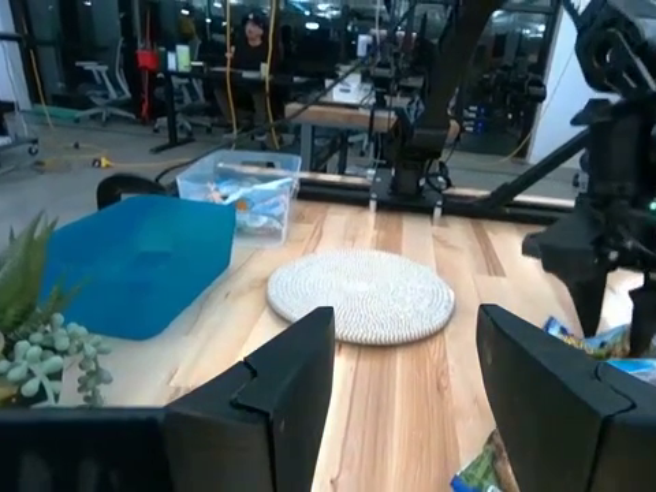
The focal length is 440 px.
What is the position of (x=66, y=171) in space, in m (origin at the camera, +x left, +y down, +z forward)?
(1.907, -0.545, 3.422)

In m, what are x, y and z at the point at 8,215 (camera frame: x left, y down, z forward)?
(1.753, -0.169, 2.602)

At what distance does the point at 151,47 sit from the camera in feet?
12.430

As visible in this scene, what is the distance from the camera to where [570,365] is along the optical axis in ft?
0.226

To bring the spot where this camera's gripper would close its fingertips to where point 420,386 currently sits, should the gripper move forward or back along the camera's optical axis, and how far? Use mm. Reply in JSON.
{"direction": "forward", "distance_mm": 239}

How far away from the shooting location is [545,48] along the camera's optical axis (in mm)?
3414

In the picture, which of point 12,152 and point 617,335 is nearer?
point 617,335

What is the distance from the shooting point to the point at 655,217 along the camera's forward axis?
0.325 meters

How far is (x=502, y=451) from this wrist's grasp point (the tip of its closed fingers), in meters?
0.225

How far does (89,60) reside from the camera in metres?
4.122

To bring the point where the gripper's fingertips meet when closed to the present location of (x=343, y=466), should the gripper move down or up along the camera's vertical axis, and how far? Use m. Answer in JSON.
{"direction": "down", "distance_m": 0.120}

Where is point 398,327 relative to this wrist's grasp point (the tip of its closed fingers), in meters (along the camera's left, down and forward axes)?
(-0.046, 0.056, 0.301)

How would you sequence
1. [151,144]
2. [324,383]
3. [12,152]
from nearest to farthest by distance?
1. [324,383]
2. [12,152]
3. [151,144]

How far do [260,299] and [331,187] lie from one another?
38.4 cm

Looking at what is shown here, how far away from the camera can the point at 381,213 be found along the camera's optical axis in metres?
0.728

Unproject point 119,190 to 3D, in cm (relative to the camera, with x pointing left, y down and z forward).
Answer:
(30.1, -8.0, 67.3)

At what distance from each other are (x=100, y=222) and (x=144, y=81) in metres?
4.086

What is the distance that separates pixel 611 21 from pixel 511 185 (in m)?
0.393

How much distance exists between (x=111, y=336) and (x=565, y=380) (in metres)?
0.395

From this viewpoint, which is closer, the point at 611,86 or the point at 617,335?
the point at 611,86

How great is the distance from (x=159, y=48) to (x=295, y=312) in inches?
157.27

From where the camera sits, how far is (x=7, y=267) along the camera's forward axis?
27.3 centimetres

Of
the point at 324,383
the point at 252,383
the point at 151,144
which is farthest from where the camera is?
the point at 151,144

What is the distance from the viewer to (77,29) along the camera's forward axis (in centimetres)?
402.9

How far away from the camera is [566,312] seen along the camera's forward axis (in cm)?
45.9

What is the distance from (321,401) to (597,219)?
0.345 meters

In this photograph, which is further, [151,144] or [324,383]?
[151,144]
